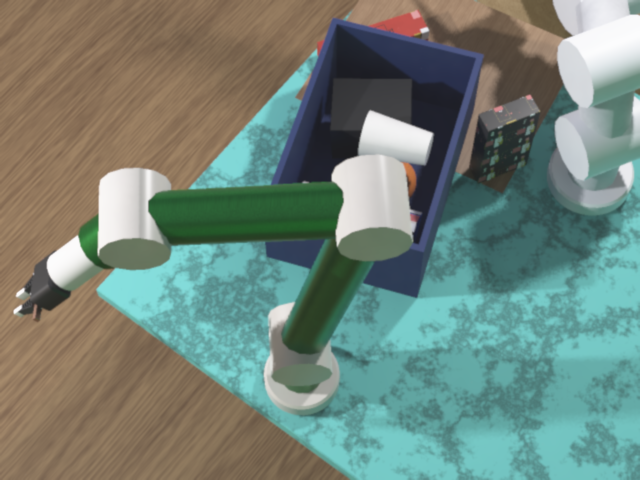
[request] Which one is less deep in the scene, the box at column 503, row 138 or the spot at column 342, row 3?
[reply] The box at column 503, row 138
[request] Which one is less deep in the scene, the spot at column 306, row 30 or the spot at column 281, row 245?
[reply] The spot at column 281, row 245
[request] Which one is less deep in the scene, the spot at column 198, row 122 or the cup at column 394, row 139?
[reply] The cup at column 394, row 139
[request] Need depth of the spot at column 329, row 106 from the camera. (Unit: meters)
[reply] 2.31 metres
